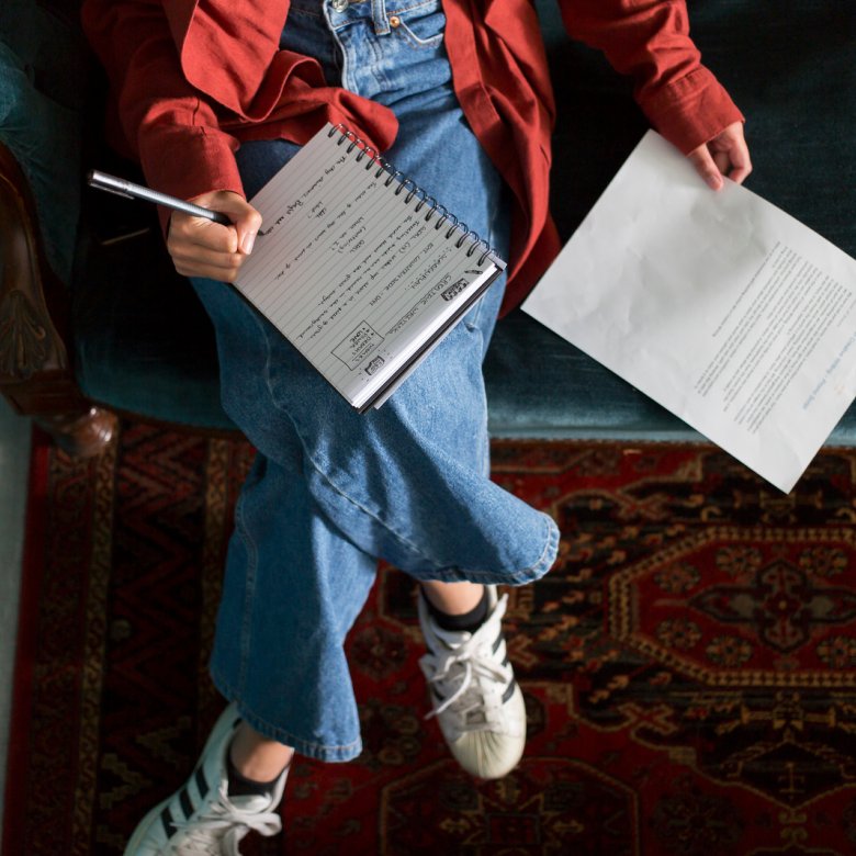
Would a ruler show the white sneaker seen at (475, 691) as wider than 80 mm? Yes.
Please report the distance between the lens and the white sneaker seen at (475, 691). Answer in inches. The camera sees the white sneaker seen at (475, 691) at a depth of 60.4 in.
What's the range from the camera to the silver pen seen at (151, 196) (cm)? The camera is separated from the silver pen seen at (151, 196) by 110.2 cm.
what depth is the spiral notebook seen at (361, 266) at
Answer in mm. From the lens, the spiral notebook seen at (361, 266) is about 1162 mm away.
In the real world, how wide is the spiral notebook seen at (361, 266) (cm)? The width of the spiral notebook seen at (361, 266) is 18.2 cm.
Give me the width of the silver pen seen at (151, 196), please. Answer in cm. The width of the silver pen seen at (151, 196) is 0.9 cm.
